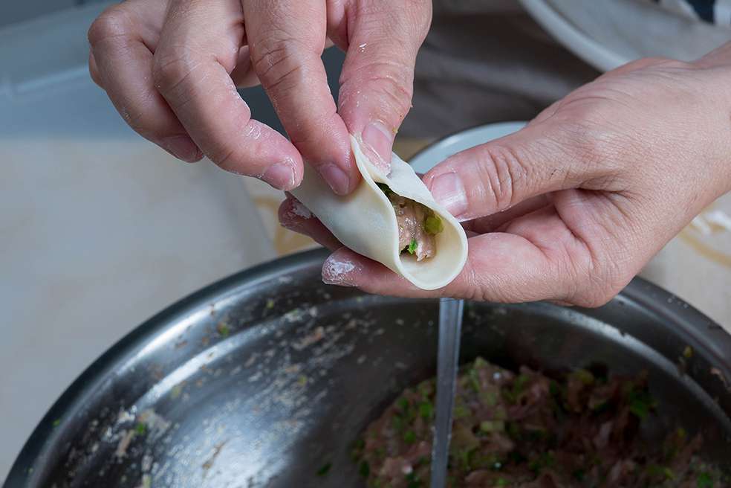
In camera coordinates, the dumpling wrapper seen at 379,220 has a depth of 45 cm.
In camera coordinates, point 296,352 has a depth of 60 cm.
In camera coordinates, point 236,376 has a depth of 59 cm.
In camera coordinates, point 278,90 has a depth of 44 cm.
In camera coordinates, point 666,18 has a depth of 66 cm.
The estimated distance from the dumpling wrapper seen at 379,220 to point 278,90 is 6 cm.
